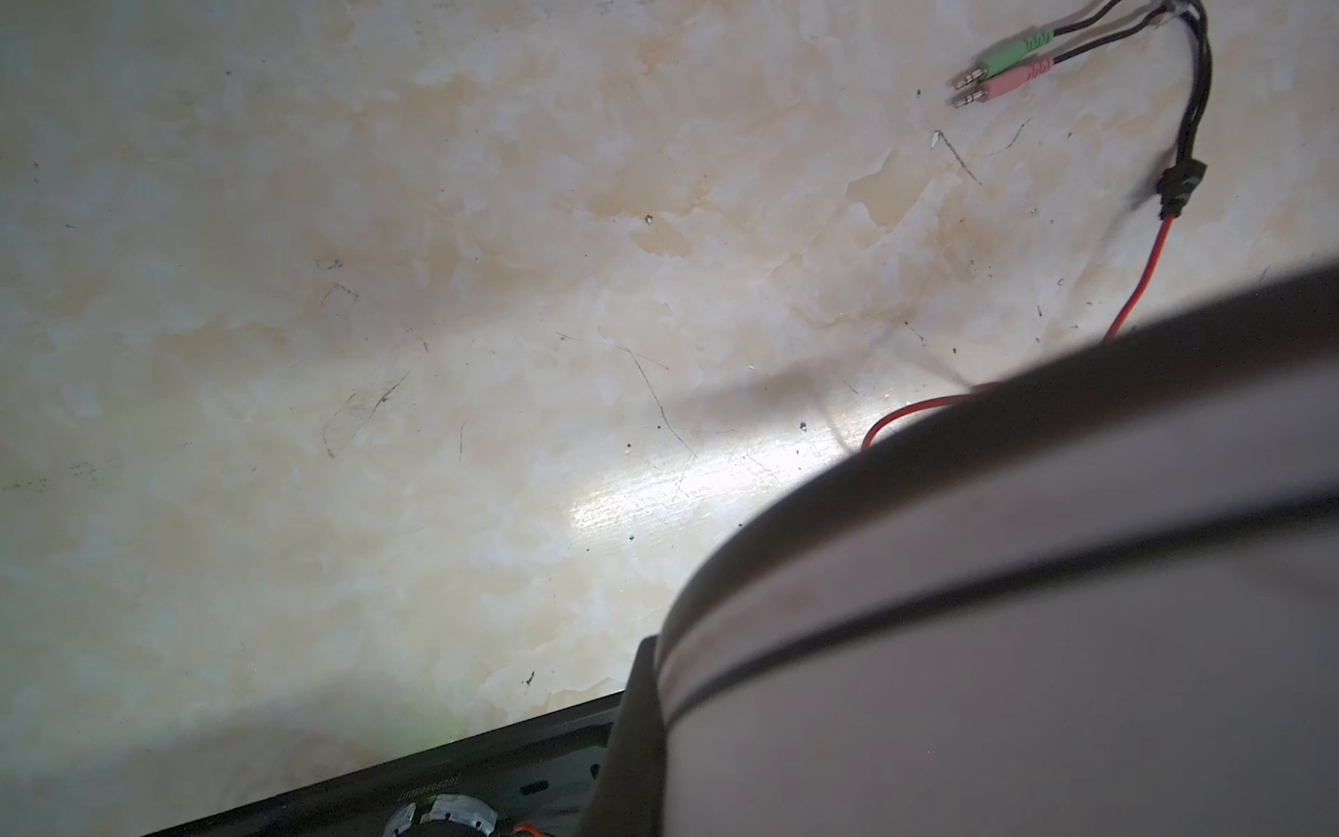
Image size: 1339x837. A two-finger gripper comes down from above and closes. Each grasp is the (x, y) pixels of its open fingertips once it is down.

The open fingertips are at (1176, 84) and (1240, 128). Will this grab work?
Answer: No

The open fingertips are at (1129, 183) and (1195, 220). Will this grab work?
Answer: Yes

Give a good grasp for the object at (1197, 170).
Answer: [[1125, 170], [1214, 185]]

